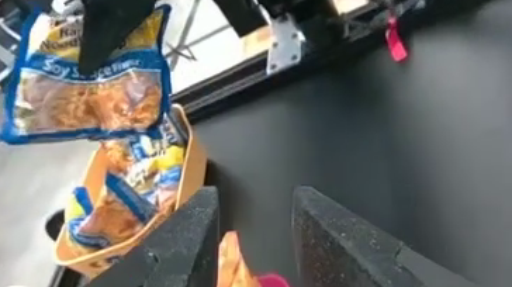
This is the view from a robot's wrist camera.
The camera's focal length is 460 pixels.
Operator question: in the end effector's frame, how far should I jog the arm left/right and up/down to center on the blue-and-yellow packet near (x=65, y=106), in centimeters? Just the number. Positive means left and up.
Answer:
(+11.1, -3.5)
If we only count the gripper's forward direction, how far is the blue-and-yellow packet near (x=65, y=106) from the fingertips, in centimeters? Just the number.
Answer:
19.4
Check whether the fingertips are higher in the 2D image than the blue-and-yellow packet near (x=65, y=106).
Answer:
no
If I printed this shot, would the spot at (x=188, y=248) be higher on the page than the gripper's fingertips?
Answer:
no
